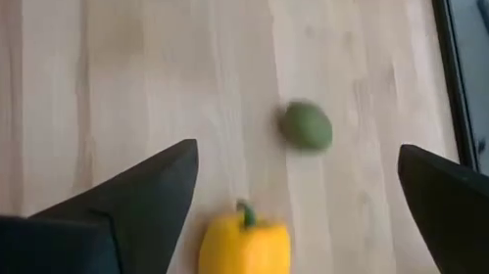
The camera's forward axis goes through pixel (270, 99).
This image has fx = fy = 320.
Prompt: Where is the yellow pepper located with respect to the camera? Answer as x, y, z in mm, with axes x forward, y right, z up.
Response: (249, -23, -113)

